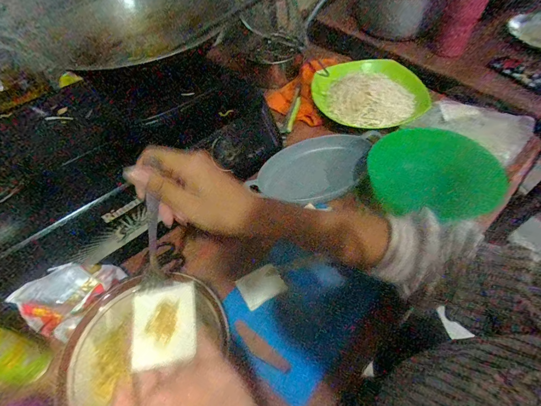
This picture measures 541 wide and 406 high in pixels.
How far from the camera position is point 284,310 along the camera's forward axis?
1.238 feet

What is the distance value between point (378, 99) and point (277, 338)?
46.6 cm

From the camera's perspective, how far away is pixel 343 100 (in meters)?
0.60

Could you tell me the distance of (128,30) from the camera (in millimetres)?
553

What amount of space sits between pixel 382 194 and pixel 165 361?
44.9 centimetres

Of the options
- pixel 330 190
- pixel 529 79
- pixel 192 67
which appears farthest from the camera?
pixel 529 79

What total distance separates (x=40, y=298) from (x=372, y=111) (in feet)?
1.94

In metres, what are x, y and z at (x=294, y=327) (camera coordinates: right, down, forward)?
(0.029, 0.152, 0.367)

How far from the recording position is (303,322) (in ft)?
1.21

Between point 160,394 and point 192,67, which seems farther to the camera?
point 192,67

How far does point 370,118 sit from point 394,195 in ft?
0.50

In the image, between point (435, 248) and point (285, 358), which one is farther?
point (285, 358)

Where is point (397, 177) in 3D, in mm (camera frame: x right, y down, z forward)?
(222, -45, 529)

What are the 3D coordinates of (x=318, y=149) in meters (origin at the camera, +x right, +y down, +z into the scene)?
(0.086, -0.096, 0.543)

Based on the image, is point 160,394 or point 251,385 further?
point 251,385

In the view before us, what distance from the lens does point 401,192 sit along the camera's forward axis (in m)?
0.54

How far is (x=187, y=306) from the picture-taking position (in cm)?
25.0

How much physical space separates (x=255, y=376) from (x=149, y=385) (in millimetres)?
157

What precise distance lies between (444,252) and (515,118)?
38.2 cm

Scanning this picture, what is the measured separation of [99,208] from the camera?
40.1cm

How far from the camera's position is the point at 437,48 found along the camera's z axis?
709 millimetres

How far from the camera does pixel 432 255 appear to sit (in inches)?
11.63

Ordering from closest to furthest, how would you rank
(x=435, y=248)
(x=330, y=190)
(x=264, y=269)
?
(x=435, y=248) → (x=264, y=269) → (x=330, y=190)
